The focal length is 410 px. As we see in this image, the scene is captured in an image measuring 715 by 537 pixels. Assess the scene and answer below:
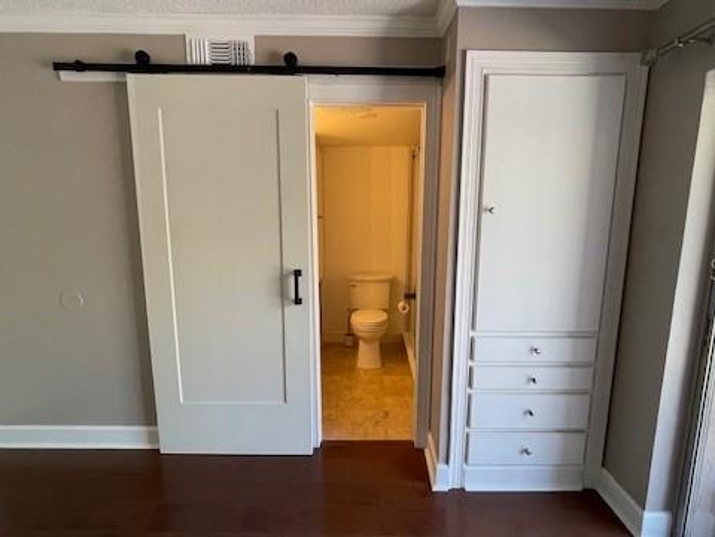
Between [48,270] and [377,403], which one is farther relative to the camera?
[377,403]

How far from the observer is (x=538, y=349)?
6.04 ft

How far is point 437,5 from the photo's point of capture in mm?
1796

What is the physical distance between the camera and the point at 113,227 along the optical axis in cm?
215

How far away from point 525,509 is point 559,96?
1.84 meters

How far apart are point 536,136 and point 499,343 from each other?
3.00 feet

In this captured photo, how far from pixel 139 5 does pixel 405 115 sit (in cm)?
165

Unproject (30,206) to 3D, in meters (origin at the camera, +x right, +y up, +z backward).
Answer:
(-1.65, 0.31, -2.14)

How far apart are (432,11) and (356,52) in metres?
0.39

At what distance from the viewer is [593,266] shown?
1.77 metres

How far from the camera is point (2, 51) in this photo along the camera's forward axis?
2.01m

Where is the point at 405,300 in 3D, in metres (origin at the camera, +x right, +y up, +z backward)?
(0.45, -0.29, -3.74)

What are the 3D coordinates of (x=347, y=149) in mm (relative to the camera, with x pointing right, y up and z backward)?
(-84, 1113, -3846)

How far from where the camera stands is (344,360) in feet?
12.0

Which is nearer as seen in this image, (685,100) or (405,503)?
(685,100)

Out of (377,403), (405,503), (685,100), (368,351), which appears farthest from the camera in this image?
(368,351)

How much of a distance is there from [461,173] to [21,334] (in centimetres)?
243

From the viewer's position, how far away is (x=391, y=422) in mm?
2611

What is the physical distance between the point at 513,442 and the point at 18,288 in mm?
2640

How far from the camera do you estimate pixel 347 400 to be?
2906 mm

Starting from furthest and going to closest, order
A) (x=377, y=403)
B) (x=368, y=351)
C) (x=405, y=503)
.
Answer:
(x=368, y=351) > (x=377, y=403) > (x=405, y=503)

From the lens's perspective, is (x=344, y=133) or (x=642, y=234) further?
(x=344, y=133)

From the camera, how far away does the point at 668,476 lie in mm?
1643
